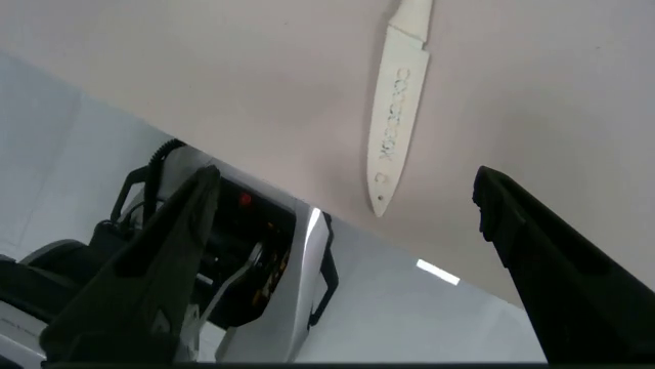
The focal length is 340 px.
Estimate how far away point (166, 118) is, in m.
0.204
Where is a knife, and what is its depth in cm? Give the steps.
Location: (392, 123)
Edge pixels: (374, 102), (417, 111)
Apparent span = sqrt((417 - 374)^2 + (111 - 102)^2) = 44 px
Physical span: about 2.6 cm
Depth = focal length * physical span / apparent span = 340 * 2.6 / 44 = 20.1 cm
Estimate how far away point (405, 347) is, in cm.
99.8
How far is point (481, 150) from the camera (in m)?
0.199
